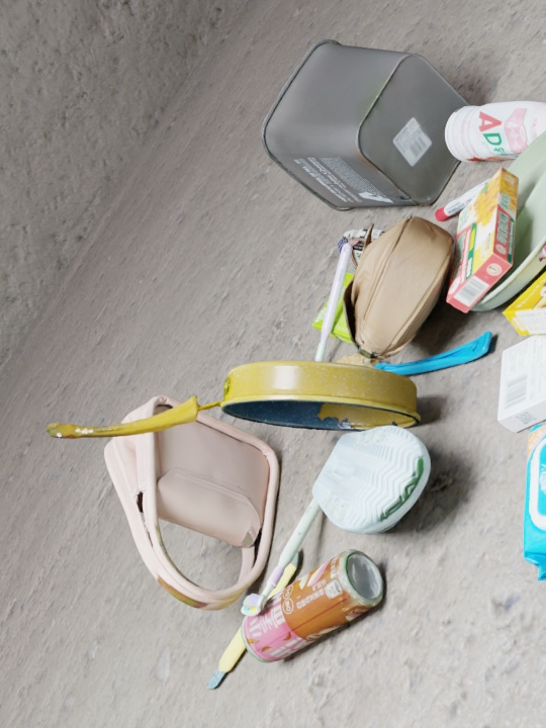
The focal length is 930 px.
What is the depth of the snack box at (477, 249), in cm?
94.4
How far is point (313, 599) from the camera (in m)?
0.85
